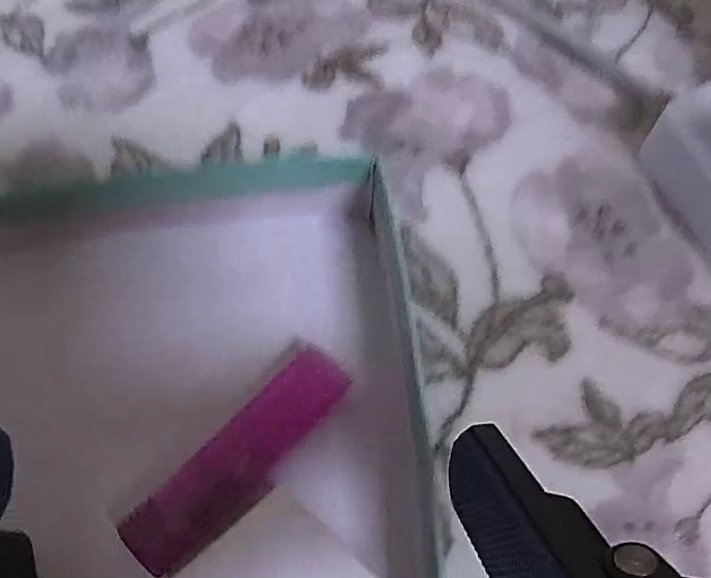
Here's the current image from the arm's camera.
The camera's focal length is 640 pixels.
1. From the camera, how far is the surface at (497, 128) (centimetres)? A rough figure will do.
Around 24 cm.
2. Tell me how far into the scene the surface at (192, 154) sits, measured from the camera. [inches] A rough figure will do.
Around 9 in.
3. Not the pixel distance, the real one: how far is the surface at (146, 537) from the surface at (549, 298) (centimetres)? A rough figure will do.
Around 15 cm.
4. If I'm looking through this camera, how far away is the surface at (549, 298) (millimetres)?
Around 211 mm.
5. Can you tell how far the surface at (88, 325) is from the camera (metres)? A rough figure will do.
Around 0.20 m.
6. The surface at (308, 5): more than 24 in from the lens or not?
No.
